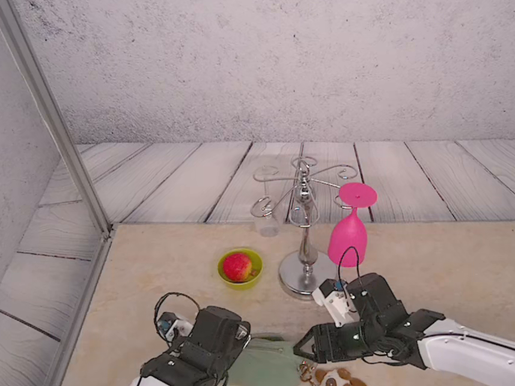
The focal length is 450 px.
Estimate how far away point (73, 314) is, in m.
1.11
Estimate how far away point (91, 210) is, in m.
1.20
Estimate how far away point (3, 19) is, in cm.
83.8
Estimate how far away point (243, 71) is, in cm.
95.5
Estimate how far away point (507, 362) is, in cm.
52.8
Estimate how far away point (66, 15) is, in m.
0.86
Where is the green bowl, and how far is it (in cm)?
(256, 263), 109.9 cm
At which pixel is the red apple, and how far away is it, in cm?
(236, 266), 106.8 cm
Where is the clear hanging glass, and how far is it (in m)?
(268, 221), 1.063 m
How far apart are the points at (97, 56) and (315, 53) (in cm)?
44.3
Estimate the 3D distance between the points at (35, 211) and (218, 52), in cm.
51.0
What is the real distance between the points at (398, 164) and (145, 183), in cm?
64.7
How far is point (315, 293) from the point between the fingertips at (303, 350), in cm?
11.3
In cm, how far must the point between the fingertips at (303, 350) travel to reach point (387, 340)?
22.0
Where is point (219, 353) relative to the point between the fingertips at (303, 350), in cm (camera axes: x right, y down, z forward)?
-12.6, -3.5, -19.5
